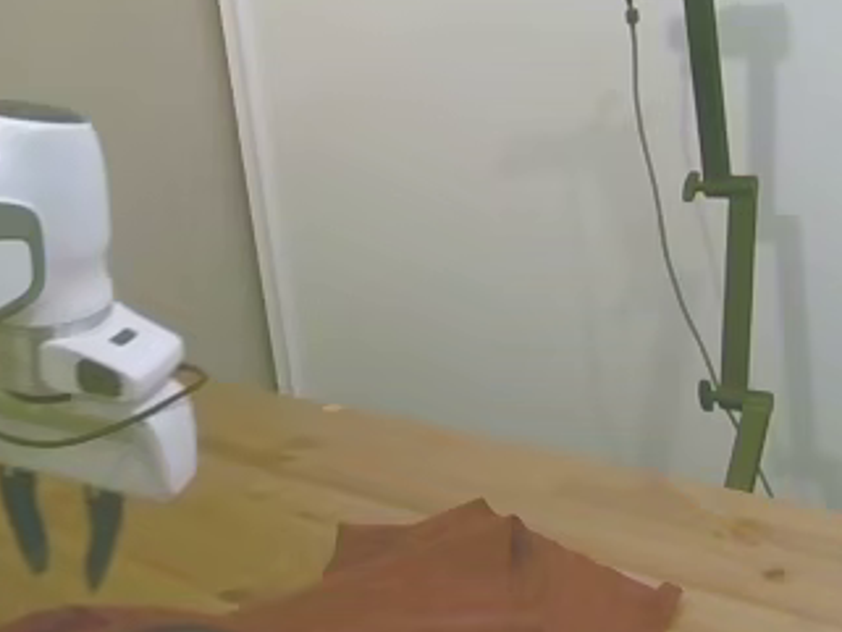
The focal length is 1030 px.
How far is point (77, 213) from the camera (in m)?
0.62
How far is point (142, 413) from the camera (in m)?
0.64
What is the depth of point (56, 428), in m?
0.68
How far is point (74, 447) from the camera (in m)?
0.68
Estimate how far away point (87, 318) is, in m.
0.64
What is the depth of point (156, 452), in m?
0.65
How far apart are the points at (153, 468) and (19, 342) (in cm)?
11.7
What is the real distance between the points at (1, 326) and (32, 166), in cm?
10.8
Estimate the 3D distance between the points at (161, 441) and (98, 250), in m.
0.13
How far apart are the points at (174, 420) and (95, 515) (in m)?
0.11
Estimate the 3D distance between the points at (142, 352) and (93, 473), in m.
0.10
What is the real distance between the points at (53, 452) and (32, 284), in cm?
15.1
